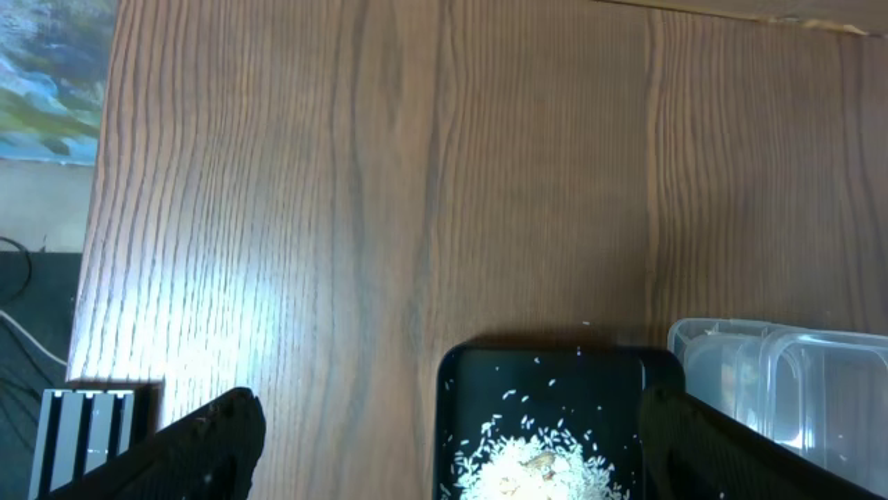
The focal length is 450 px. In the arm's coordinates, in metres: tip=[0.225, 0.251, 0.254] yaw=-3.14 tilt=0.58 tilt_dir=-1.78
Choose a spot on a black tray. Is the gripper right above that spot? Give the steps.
Black tray: pixel (602, 377)
Where the gripper would land: (398, 330)
Error right in the image ≈ 0.167 m
Error up in the image ≈ -0.038 m
Image right, in the arm's axes = (cos(yaw), sin(yaw)) = (cos(-3.14), sin(-3.14)) = (-1.000, -0.002)
Image up, in the arm's axes = (-sin(yaw), cos(yaw)) = (0.002, -1.000)
Move = error right × image right + error up × image up = 0.167 × (-1.000, -0.002) + (-0.038) × (0.002, -1.000) = (-0.167, 0.038) m
Target = tip + move = (0.225, 0.251) + (-0.167, 0.038) = (0.058, 0.289) m
Length of the move = √((-0.167)² + 0.038²) = 0.171 m
Lined up (within 0.02 m)? 0.171 ≥ 0.02, so no
